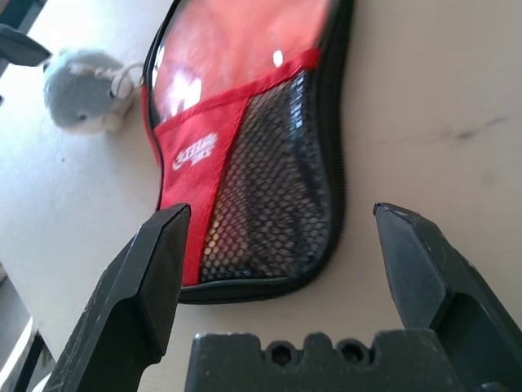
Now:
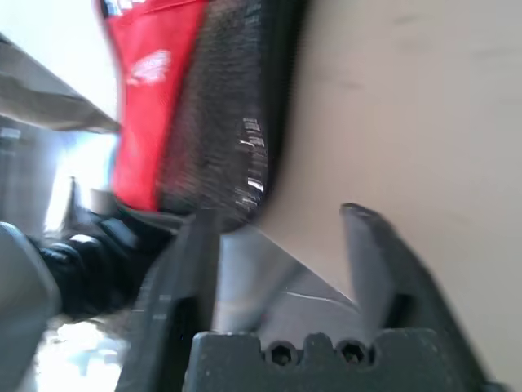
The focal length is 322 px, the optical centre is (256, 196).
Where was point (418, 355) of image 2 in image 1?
on the gripper
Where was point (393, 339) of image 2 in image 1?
on the gripper
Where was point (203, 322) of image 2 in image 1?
on the gripper
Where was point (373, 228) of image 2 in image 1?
on the gripper
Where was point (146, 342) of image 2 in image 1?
on the gripper
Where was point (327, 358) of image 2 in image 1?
on the gripper
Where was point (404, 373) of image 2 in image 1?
on the gripper
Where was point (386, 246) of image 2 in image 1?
on the gripper
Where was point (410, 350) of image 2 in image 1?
on the gripper
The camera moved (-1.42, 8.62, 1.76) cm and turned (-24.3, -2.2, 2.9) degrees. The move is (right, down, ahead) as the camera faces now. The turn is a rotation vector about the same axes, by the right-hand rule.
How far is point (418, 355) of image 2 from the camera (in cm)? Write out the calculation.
Match in image 1: it moves with the camera, so can't triangulate
Estimated depth ≈ 6.2 cm
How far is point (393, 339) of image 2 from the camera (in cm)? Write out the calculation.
Match in image 1: it moves with the camera, so can't triangulate
Estimated depth ≈ 6.6 cm
